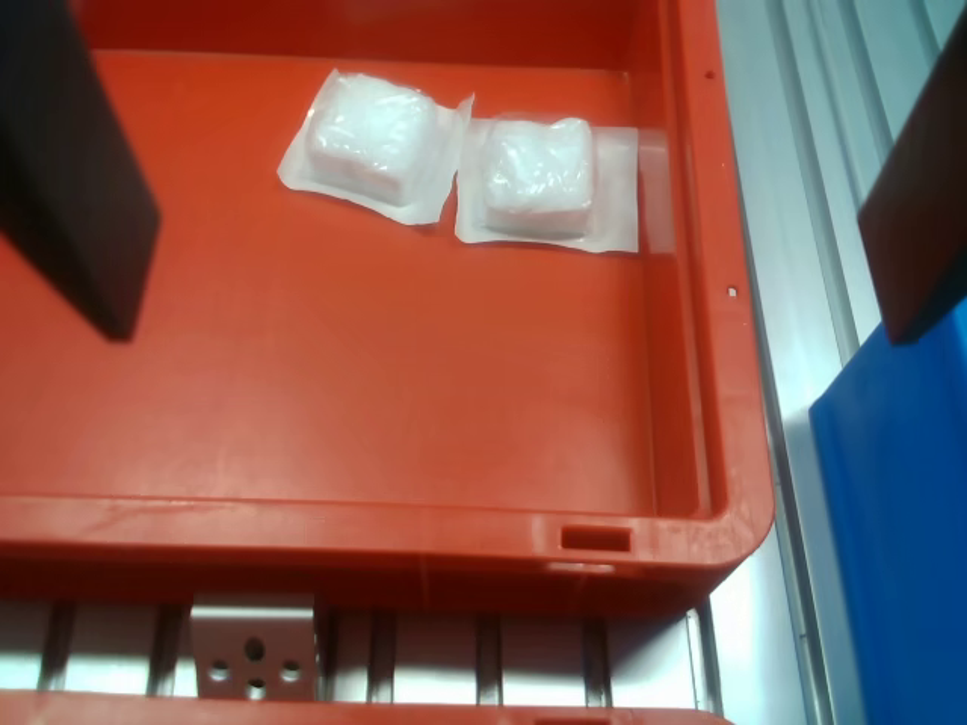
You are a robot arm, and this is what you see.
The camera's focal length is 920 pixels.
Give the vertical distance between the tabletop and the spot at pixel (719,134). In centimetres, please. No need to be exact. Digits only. 8
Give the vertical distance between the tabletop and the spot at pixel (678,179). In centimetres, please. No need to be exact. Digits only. 6
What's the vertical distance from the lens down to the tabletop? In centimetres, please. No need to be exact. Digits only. 36
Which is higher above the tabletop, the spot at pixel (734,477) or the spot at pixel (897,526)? spot at pixel (734,477)
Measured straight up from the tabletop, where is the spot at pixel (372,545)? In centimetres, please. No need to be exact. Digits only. 8
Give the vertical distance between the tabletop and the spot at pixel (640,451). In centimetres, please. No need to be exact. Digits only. 0
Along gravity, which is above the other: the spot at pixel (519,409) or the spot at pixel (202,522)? spot at pixel (202,522)
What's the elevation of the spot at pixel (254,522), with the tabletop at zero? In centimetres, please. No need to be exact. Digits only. 8
